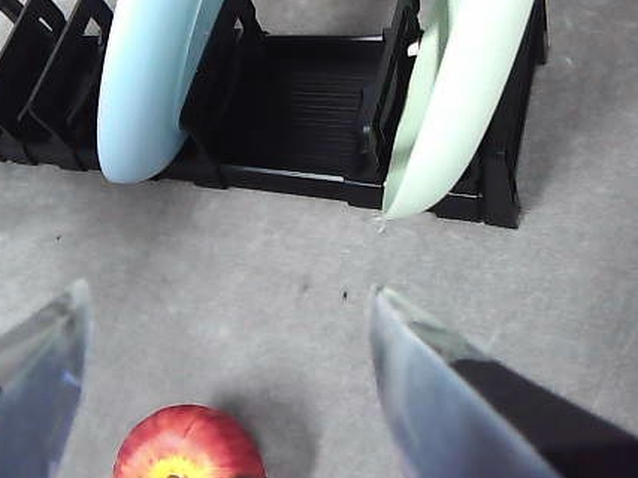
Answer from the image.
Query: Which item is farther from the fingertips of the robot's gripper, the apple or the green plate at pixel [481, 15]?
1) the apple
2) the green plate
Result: 1
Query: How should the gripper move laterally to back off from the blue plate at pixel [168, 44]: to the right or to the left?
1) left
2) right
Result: 2
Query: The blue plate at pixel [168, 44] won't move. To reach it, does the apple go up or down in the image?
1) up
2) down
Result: 1
